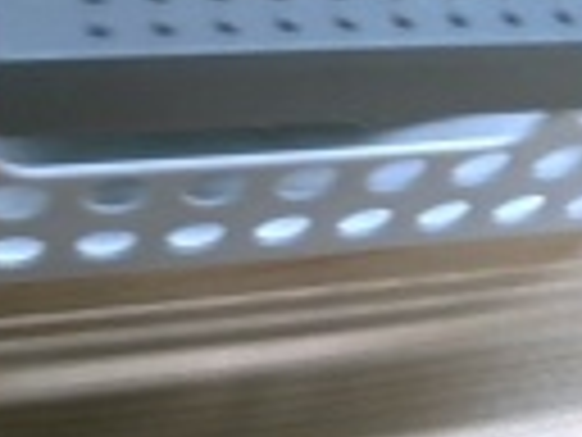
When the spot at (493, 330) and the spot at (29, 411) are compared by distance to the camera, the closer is the spot at (29, 411).
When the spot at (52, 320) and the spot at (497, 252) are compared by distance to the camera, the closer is the spot at (52, 320).
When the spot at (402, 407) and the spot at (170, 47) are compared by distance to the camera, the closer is the spot at (170, 47).
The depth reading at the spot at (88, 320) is 16 cm.
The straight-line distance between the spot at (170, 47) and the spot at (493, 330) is 10 cm.
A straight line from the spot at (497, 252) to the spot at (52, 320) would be 8 cm long.
